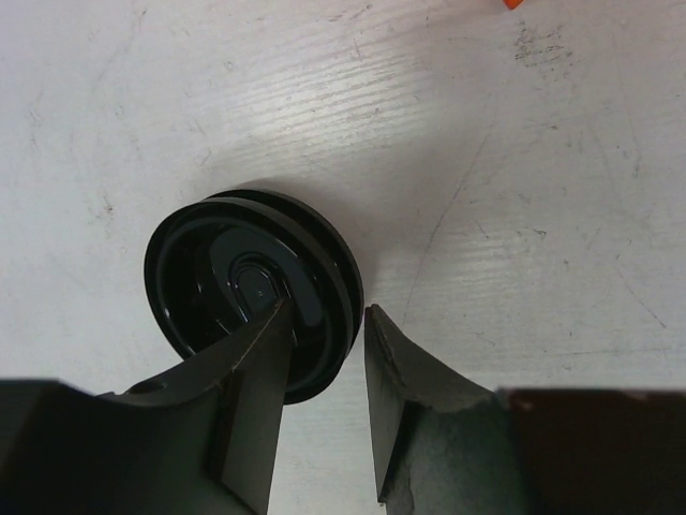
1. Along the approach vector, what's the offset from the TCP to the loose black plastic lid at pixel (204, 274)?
28 millimetres
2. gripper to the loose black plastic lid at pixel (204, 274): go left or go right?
left
